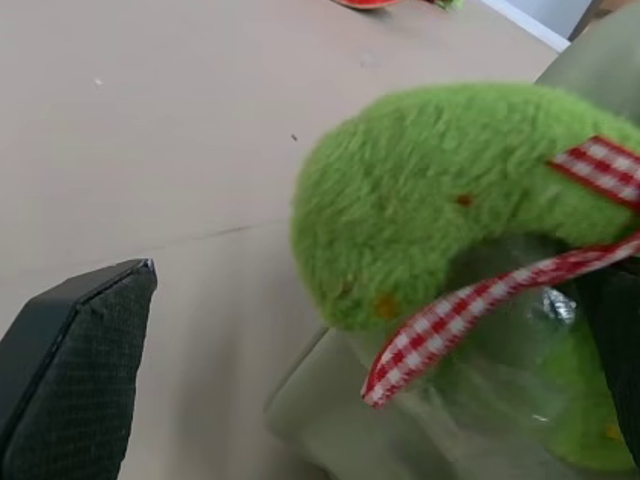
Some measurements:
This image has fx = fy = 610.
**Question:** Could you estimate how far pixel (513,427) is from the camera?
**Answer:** about 4 inches

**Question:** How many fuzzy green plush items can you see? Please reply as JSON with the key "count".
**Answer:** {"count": 1}

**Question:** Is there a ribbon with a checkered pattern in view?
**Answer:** Yes, there is a checkered ribbon in view.

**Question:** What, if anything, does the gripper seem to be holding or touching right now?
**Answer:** Apparently nothing; its jaws are open

